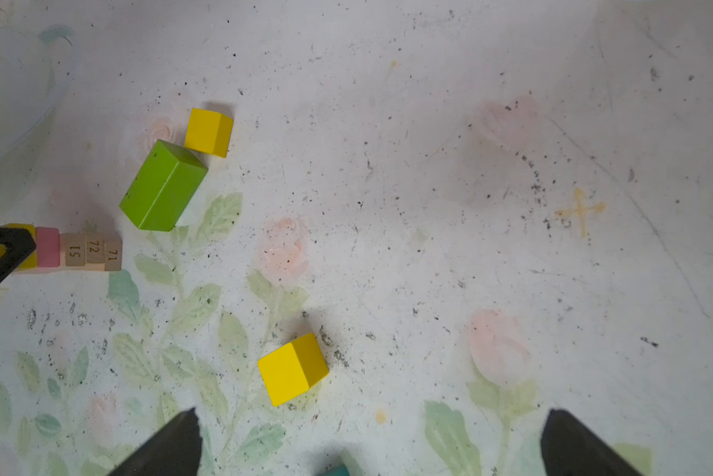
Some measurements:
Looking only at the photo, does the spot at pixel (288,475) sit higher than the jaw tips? No
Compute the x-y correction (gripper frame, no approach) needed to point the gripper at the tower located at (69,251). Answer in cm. Left: 23.4 centimeters; down: 5.0 centimeters
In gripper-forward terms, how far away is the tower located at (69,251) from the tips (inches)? 7.1 inches
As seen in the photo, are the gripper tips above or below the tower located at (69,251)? Below
